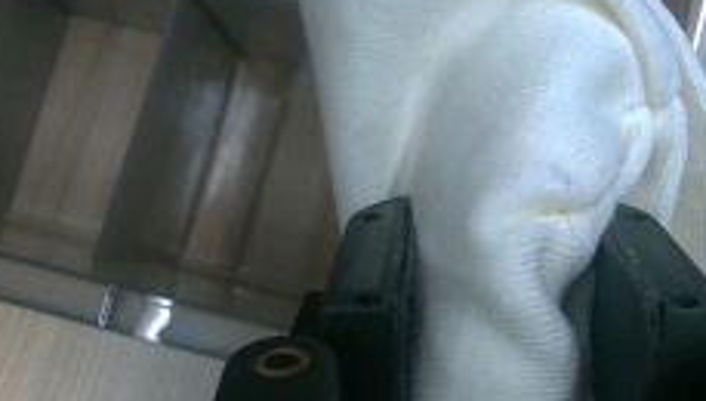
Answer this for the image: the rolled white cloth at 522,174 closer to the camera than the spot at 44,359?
Yes.
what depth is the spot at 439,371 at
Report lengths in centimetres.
9.0 centimetres.
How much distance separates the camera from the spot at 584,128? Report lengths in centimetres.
8.8 centimetres.
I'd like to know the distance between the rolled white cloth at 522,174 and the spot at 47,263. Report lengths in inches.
3.9 inches.
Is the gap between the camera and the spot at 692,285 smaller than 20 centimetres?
Yes.
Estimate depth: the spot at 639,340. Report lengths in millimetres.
73 millimetres.
